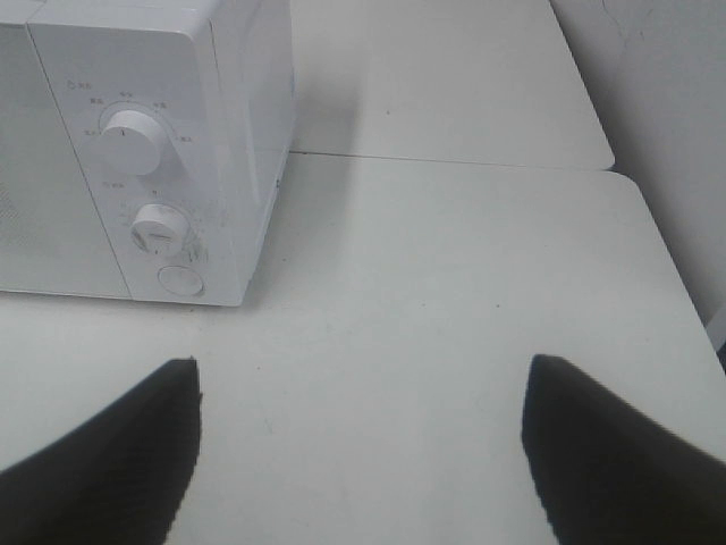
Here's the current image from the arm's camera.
Would the round button go between two walls 5 centimetres apart? Answer yes or no.
yes
Range to the round button?
45.6 centimetres
